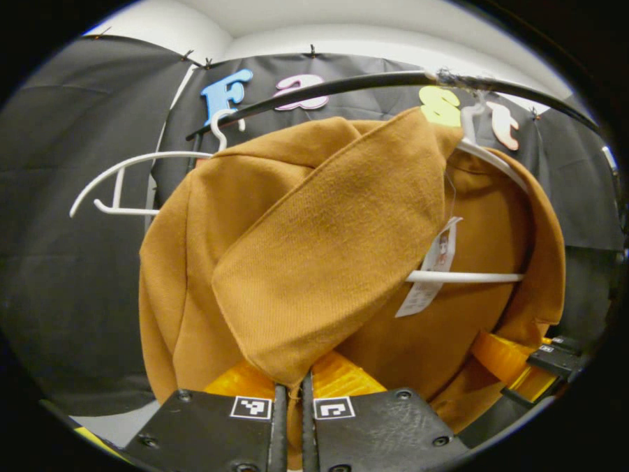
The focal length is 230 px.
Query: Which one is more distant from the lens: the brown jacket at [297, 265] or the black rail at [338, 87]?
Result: I'd go with the black rail.
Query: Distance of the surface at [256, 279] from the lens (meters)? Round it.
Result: Depth: 0.09 meters.
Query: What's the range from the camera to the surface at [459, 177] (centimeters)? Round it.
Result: I'd say 13 centimeters.
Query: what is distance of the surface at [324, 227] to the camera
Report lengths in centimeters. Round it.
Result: It's about 9 centimeters away.
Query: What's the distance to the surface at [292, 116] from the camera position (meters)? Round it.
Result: 0.72 meters.
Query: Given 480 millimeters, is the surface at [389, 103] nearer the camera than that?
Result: no
